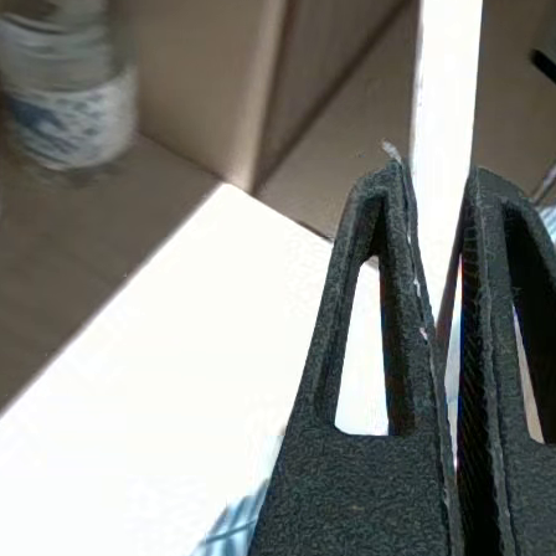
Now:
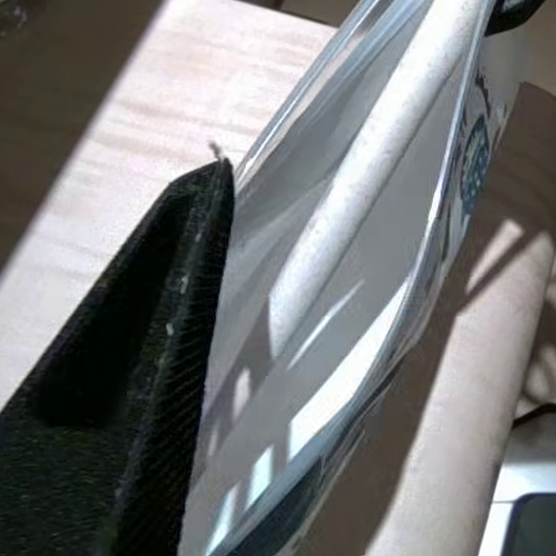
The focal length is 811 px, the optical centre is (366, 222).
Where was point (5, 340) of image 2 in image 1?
[18, 440]
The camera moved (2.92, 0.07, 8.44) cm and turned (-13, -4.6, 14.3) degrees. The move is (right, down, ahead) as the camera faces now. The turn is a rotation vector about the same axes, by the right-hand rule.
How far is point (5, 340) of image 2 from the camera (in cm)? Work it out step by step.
Match in image 1: (18, 440)
Lens distortion: small
With the camera's turn undone = (18, 440) rotated by (13, 4.6, -14.3) degrees = (143, 314)
Shift in x = 143 - 5 = 138 px
Pixels from centre = 143 - 366 = -223 px
Depth = (focal length * move right - pixels from centre * move ahead) / shift = (811 * 2.92 - (-223) * 8.44) / 138 = (2368.12 - (-1882.12)) / 138 = 4250.24 / 138 = 30.8 cm
